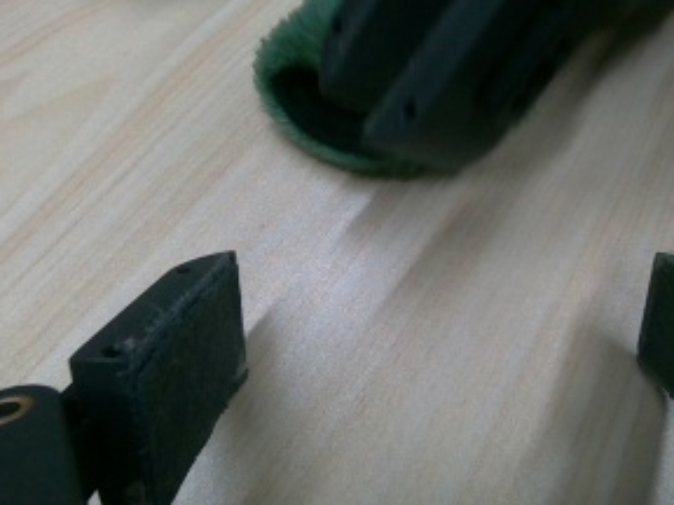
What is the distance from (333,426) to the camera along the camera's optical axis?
0.098 meters

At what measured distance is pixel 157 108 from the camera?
14.1 centimetres

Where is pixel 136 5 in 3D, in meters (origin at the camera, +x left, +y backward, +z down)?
(0.060, -0.162, -0.075)

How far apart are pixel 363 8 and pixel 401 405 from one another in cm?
7.6

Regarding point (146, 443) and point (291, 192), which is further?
point (291, 192)

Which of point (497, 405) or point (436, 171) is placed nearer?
point (497, 405)

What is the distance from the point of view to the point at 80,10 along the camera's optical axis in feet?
0.537

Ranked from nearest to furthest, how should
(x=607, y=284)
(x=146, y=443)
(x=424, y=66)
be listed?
(x=146, y=443) < (x=424, y=66) < (x=607, y=284)

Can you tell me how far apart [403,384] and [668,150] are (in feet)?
0.292

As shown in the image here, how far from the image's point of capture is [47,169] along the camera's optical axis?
0.135 m

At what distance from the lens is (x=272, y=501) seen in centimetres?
9.3

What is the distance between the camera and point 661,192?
113 mm

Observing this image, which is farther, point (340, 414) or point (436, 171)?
point (436, 171)

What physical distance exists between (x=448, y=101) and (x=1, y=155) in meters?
0.117

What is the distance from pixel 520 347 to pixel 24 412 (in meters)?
0.083

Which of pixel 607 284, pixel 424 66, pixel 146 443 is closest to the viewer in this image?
pixel 146 443

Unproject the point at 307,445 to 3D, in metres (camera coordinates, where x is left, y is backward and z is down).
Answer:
(0.005, -0.097, 0.036)

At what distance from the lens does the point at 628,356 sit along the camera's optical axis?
9.7 cm

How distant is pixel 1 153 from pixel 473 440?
0.134 m

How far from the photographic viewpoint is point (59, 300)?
117mm

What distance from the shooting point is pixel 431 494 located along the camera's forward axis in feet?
0.296

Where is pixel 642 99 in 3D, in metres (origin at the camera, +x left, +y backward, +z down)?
(-0.082, -0.127, -0.041)
